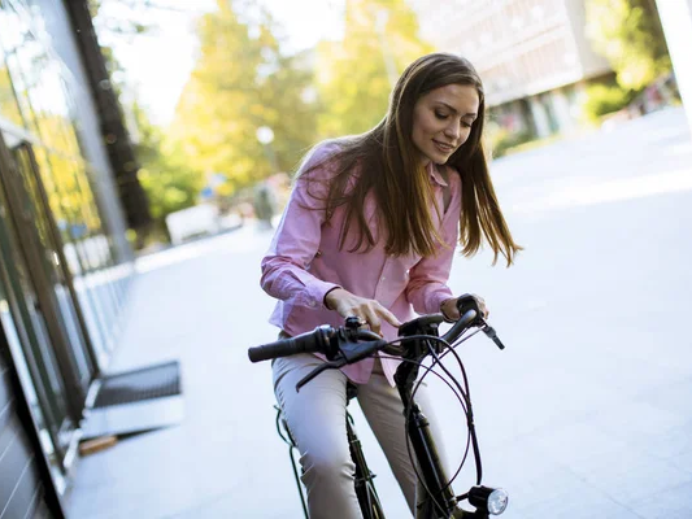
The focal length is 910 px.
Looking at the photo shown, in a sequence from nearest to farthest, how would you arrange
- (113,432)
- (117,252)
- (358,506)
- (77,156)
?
(358,506)
(113,432)
(77,156)
(117,252)

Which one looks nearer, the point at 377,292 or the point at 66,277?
the point at 377,292

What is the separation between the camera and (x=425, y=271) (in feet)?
10.2

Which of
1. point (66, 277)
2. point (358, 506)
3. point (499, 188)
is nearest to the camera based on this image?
point (358, 506)

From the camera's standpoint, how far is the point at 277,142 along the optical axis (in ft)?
151

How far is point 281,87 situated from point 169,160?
45.2 ft

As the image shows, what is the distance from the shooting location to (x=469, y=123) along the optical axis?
2.86 m

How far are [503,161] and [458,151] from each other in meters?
37.3

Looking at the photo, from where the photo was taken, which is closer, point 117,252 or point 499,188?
point 117,252

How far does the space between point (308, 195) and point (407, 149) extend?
1.12ft

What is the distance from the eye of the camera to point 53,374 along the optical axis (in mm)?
7125

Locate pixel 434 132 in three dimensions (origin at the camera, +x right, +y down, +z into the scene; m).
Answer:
(0.27, -0.39, 2.81)

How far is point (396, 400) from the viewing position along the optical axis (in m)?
2.94

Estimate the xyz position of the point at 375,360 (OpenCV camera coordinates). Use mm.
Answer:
(97, 326, 2950)

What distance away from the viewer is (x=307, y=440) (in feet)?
8.39

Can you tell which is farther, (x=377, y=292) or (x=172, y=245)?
(x=172, y=245)

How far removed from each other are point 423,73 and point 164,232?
47.9 metres

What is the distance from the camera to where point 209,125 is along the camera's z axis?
145 ft

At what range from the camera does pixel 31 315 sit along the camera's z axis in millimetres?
6707

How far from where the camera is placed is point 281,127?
4580 cm

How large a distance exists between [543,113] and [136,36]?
171 feet

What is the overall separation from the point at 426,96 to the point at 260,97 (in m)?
43.0

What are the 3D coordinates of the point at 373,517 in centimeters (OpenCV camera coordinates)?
(8, 79, 279)
